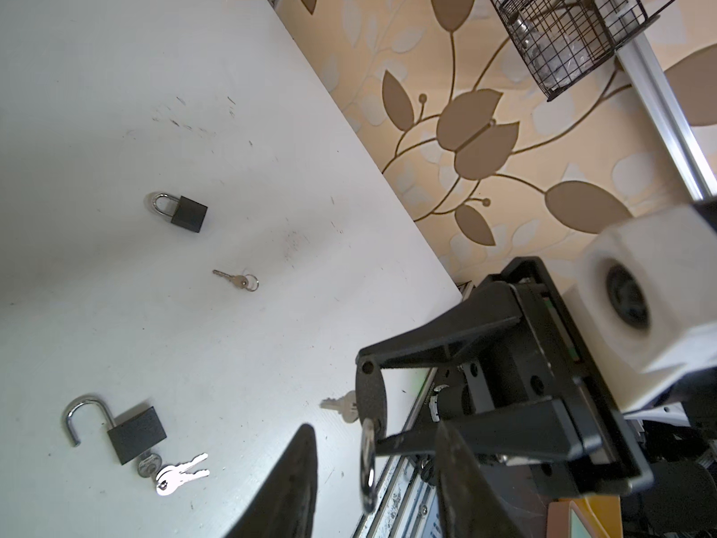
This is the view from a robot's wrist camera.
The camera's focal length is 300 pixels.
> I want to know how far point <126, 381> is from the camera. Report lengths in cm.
around 27.6 cm
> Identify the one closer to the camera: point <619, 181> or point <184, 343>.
point <184, 343>
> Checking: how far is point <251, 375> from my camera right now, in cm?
around 33.7 cm
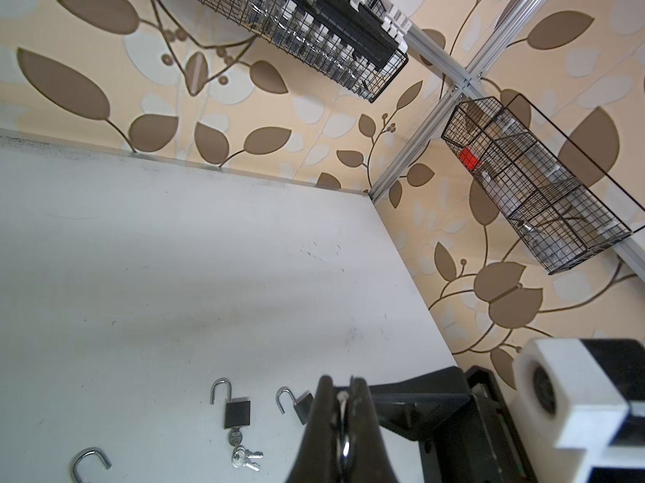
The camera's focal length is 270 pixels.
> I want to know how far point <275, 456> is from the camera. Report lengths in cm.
around 37.6 cm
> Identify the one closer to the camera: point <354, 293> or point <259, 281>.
point <259, 281>
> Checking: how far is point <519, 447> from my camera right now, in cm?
around 14.2 cm
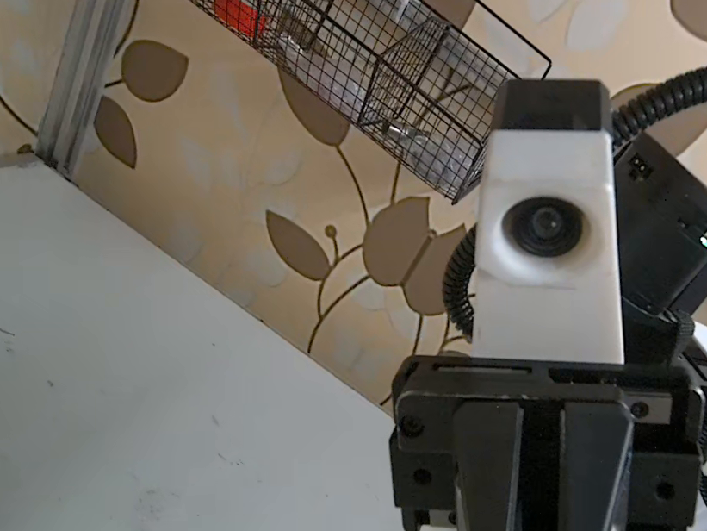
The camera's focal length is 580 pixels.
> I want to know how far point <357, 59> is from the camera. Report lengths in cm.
around 59.9 cm
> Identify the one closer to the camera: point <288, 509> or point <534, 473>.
point <534, 473>
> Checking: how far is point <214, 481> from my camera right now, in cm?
around 60.2 cm
